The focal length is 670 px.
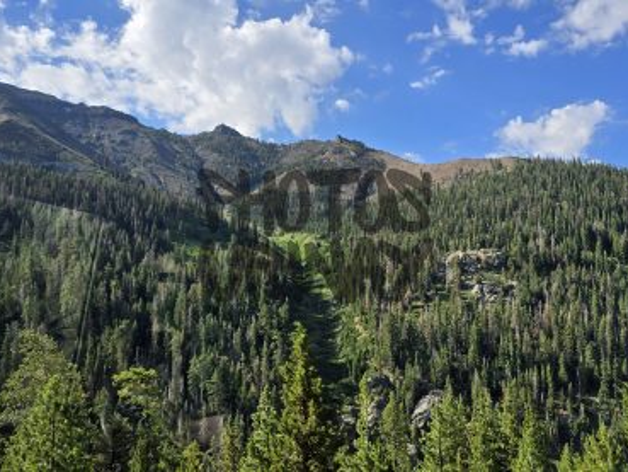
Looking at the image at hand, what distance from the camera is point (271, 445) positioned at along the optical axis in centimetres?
3500

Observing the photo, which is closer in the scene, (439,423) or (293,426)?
(293,426)

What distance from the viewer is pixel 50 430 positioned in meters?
44.2

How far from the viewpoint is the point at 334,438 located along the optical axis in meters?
34.5

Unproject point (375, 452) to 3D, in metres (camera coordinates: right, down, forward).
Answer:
(4.58, 16.14, 50.34)

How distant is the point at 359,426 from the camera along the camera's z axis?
45527 millimetres

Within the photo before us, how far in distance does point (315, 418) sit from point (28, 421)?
88.1 feet

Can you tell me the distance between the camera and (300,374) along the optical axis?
34657mm

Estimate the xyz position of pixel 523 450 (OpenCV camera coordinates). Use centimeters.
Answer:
(2382, 2439, 7665)

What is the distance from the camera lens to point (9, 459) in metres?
57.2

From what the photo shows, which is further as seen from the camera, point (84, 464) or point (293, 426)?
point (84, 464)

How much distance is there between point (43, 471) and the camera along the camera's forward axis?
43149 millimetres

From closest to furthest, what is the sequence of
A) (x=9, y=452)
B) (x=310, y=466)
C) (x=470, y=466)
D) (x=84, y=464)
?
(x=310, y=466), (x=84, y=464), (x=9, y=452), (x=470, y=466)

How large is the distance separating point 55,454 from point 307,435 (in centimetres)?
1920

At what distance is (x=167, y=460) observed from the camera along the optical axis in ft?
262

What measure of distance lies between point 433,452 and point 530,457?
10.7 metres

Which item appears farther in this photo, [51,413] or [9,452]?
[9,452]

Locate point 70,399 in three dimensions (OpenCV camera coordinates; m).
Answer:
(-16.76, 11.25, 46.46)

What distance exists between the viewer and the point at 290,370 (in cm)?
3616

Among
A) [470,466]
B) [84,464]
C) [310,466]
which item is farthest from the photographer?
[470,466]

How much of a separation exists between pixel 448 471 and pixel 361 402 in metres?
34.2

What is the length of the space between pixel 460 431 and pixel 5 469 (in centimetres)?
4858

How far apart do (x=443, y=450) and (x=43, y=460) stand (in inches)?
1863
